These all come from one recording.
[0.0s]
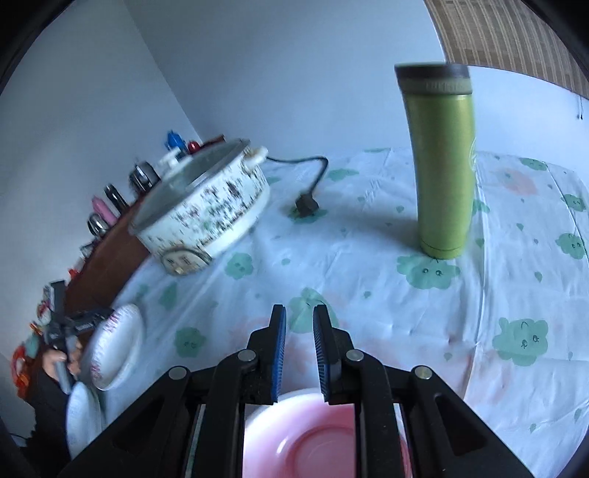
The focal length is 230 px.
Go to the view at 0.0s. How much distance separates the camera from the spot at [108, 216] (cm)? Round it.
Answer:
Around 151cm.
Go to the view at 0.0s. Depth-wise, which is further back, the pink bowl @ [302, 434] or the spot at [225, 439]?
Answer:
The pink bowl @ [302, 434] is further.
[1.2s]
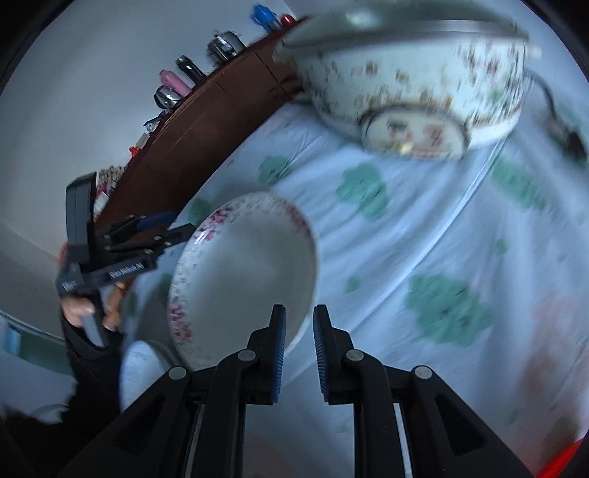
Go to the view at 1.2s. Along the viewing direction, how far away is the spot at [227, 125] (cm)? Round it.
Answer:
It's about 153cm away.
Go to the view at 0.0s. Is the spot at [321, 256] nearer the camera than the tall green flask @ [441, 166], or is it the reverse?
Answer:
The tall green flask @ [441, 166], it seems.
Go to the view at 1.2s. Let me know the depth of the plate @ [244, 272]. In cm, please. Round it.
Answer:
Close to 22cm.
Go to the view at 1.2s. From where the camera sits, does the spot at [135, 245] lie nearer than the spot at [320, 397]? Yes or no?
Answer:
no
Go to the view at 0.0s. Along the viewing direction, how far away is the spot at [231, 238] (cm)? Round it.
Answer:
34cm, roughly.
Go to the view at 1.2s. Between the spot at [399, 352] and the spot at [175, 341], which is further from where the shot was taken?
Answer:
My answer is the spot at [175, 341].
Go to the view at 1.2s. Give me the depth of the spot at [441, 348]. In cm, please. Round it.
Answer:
11cm or so.
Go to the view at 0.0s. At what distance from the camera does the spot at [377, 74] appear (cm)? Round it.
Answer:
101cm from the camera.
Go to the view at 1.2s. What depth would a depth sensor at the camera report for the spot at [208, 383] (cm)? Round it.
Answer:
That's 7cm.
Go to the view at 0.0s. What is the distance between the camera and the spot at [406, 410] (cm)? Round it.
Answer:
Looks like 6cm.
